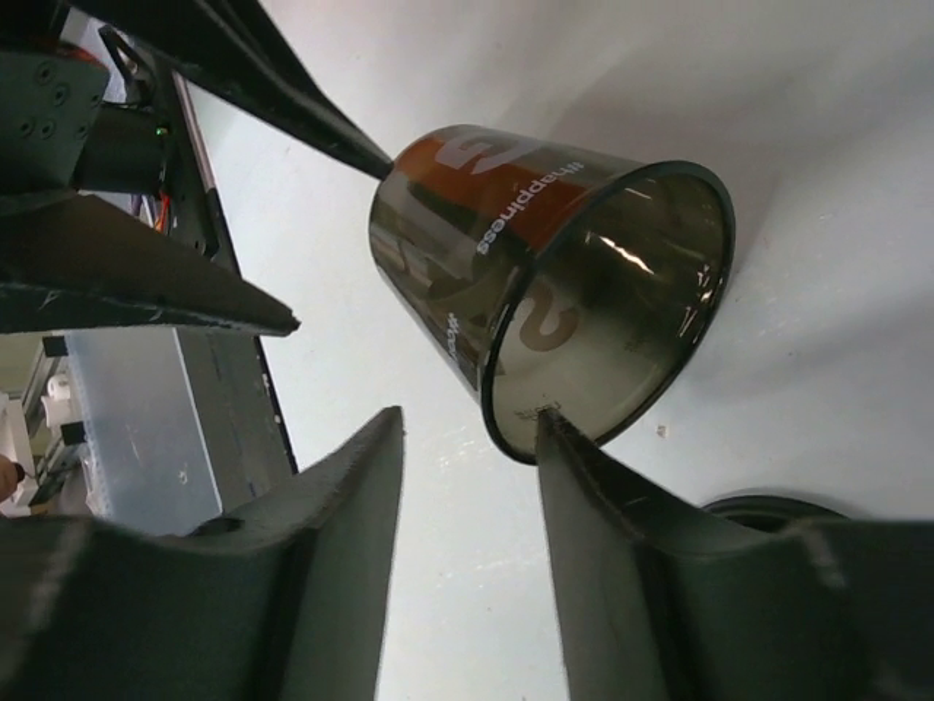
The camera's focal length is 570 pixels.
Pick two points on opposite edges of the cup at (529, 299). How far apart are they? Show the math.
Actual span ≈ 10.0 cm
Edge pixels: (382, 274), (706, 329)
Span in pixels = √((706 - 382)² + (329 - 274)²) = 329 px
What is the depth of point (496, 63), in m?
0.22
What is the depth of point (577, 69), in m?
0.20
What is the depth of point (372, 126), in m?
0.28
